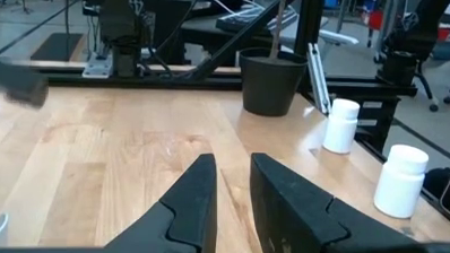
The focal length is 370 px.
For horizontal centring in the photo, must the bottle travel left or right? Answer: left
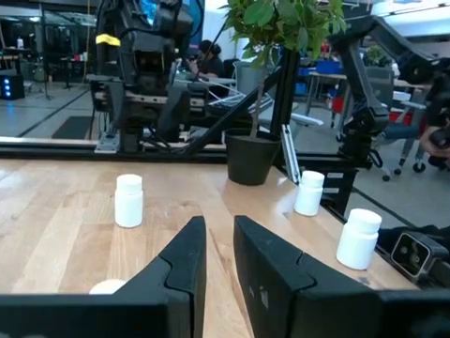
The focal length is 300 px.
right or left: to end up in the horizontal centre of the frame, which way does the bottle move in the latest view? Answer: left
